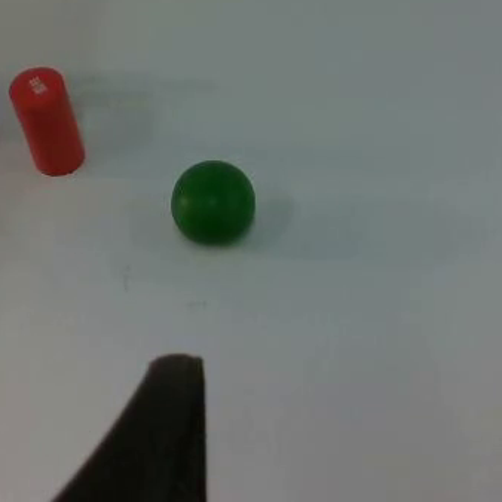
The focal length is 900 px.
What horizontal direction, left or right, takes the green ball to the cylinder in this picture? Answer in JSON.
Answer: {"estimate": "left"}
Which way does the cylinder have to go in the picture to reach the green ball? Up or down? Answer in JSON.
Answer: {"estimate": "down"}
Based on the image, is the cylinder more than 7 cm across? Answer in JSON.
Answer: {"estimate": false}
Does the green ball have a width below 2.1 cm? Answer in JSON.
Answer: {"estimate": false}
